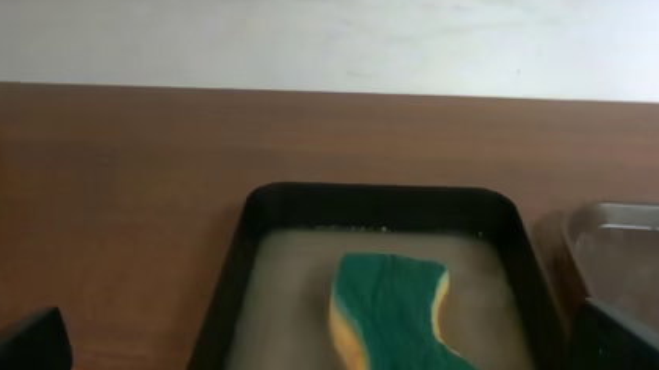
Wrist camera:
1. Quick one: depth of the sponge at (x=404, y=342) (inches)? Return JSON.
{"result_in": 10.6}
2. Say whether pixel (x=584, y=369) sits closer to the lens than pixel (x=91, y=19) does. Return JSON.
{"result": true}
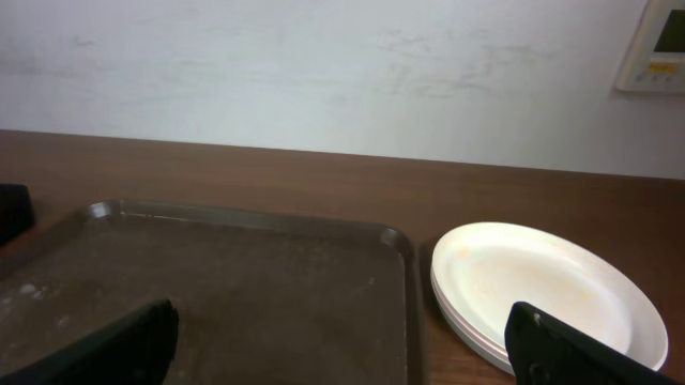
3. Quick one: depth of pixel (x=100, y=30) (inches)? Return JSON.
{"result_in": 22.9}
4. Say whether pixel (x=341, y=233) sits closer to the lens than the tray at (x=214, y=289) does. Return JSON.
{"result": false}
